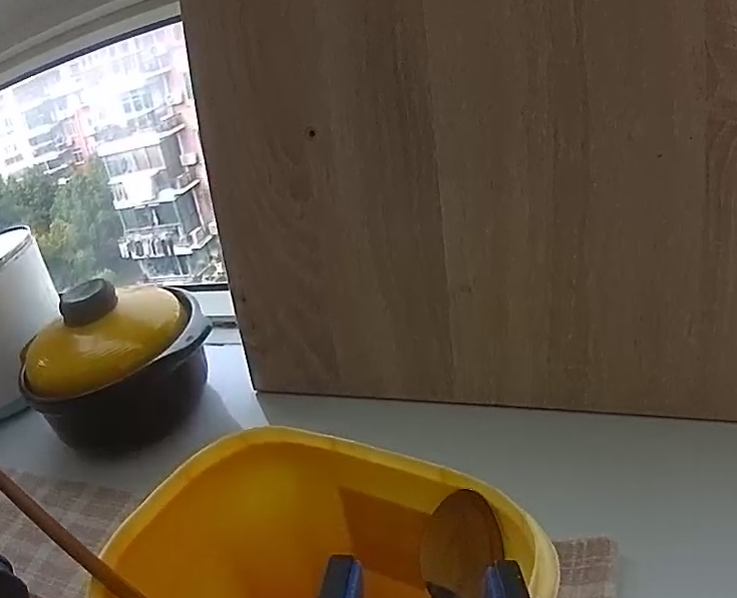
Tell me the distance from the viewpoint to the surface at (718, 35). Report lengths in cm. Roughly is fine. The camera is 30 centimeters from the surface at (718, 35).
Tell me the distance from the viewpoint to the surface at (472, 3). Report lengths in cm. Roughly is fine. The camera is 34 centimeters from the surface at (472, 3).
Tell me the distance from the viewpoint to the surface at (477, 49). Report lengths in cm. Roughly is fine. The camera is 35 centimeters from the surface at (477, 49).
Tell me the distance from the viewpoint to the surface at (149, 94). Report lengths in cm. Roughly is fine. The camera is 56 centimeters from the surface at (149, 94).
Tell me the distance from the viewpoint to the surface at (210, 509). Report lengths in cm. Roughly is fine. The camera is 23 centimeters from the surface at (210, 509).
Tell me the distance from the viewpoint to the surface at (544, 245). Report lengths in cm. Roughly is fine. The camera is 39 centimeters from the surface at (544, 245).
